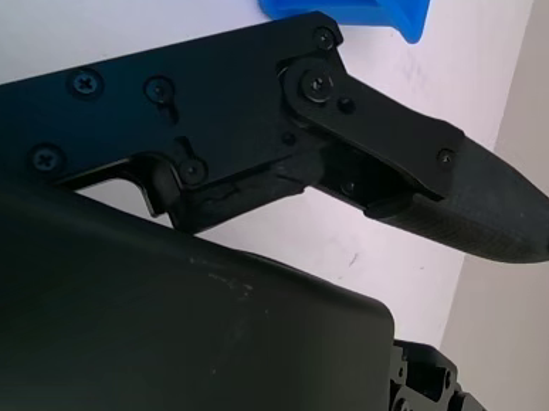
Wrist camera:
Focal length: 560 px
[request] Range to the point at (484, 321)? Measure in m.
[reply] Approx. 0.516 m
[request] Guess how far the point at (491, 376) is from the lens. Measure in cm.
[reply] Approx. 49.8 cm
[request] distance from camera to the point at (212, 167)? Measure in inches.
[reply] Approx. 3.1 in
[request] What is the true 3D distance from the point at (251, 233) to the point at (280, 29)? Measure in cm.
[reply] Approx. 21.0 cm
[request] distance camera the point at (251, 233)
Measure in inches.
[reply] Approx. 11.5 in
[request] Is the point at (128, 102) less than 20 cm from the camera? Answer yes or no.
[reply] Yes
